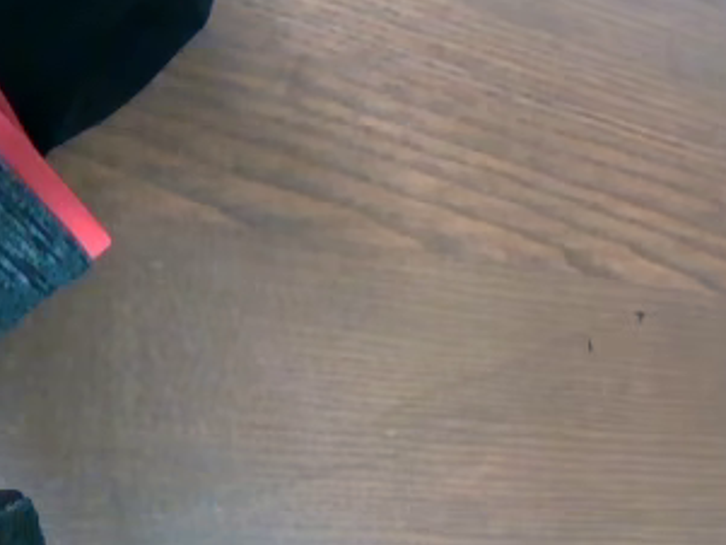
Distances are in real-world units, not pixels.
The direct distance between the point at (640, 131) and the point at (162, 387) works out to 11.5 in.
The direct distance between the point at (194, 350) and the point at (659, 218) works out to 10.3 in.
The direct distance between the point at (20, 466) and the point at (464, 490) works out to 7.1 in.
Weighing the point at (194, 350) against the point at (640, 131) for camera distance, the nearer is the point at (194, 350).
